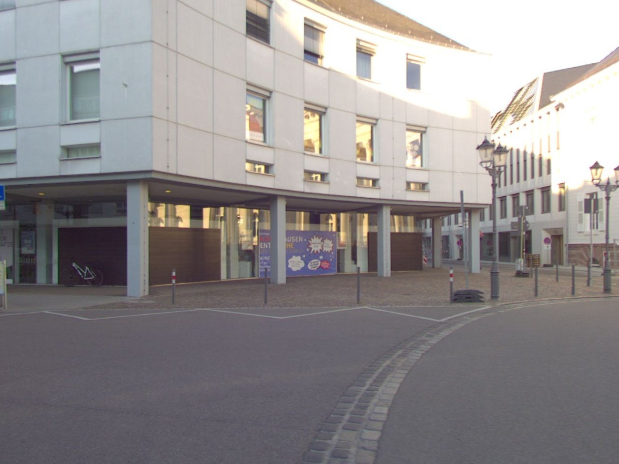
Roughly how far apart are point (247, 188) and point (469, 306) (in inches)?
348

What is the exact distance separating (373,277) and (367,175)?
18.6 feet

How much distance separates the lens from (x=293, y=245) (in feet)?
75.9

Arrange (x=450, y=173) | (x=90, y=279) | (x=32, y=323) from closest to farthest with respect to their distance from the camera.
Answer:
(x=32, y=323)
(x=90, y=279)
(x=450, y=173)

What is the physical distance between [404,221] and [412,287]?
559 inches

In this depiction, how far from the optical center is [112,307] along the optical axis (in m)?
12.7

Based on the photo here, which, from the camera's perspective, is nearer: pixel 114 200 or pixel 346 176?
pixel 114 200

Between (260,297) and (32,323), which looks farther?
(260,297)

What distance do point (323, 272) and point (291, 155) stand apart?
7363 mm

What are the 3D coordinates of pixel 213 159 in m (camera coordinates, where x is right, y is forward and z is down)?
(-3.24, 16.01, -2.39)

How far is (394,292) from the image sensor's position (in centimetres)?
1718

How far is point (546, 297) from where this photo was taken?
50.2 feet

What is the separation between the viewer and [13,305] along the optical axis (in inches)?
519

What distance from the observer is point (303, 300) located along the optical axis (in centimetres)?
1413

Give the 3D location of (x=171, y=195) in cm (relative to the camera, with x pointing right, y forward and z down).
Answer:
(-511, 1747, -132)

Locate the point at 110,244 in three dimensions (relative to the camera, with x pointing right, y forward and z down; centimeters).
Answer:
(-743, 1756, 45)

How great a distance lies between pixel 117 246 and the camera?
17.6m

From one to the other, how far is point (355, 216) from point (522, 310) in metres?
17.8

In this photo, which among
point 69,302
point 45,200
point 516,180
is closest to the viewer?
point 69,302

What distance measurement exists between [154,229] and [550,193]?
3492 cm

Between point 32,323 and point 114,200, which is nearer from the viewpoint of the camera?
point 32,323

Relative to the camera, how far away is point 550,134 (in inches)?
1596

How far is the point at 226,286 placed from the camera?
745 inches
